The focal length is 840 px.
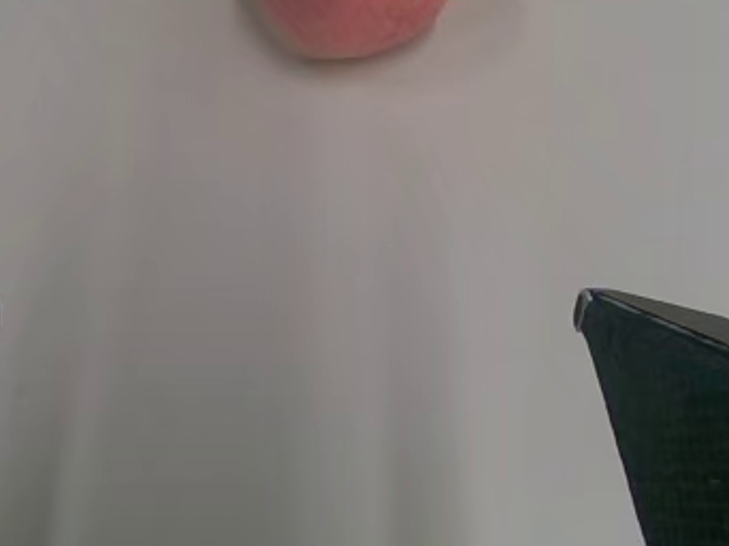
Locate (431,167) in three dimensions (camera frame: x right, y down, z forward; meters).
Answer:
(0.017, -0.029, 0.231)

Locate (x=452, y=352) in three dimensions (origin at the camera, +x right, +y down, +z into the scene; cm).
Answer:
(2.0, 1.9, 20.5)

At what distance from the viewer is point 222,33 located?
0.256 m

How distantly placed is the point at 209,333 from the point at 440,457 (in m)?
0.062

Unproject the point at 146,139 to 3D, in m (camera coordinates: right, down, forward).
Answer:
(-0.063, -0.039, 0.238)

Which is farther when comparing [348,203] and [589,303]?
[348,203]

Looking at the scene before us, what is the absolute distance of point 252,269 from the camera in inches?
8.54

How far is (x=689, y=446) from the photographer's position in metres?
0.085

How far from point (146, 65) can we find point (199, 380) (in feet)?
0.350

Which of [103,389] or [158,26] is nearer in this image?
[103,389]

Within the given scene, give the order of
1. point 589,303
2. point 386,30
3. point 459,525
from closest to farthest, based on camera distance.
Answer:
point 589,303 < point 459,525 < point 386,30

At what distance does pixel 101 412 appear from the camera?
198 millimetres

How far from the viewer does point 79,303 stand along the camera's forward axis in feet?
0.698

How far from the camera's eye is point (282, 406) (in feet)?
0.652

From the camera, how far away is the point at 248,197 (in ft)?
0.747

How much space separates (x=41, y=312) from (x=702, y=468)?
6.79 inches

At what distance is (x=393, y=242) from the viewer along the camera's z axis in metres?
0.220

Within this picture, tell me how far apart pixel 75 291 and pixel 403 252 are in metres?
0.086

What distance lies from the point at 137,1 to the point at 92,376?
13.1cm

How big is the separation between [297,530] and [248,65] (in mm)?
136

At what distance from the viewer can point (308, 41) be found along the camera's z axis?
0.786ft

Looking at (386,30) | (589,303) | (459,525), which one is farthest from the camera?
(386,30)
